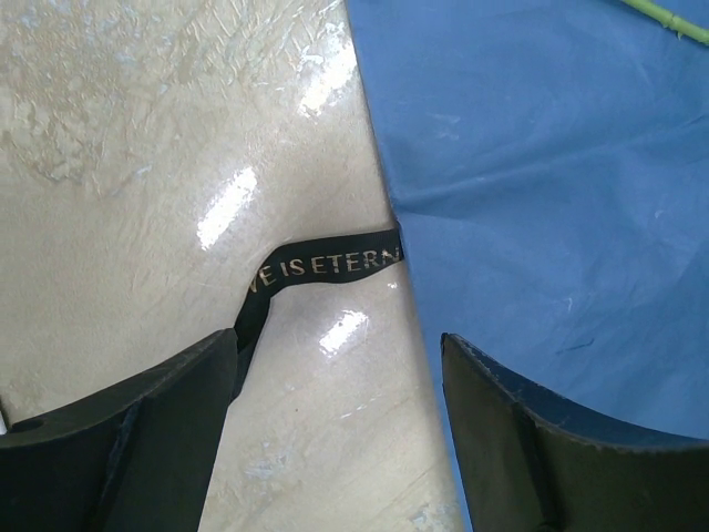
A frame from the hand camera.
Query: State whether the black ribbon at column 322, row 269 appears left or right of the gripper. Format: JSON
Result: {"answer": "left"}
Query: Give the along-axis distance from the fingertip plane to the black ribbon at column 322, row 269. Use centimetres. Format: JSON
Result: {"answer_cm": 6.2}
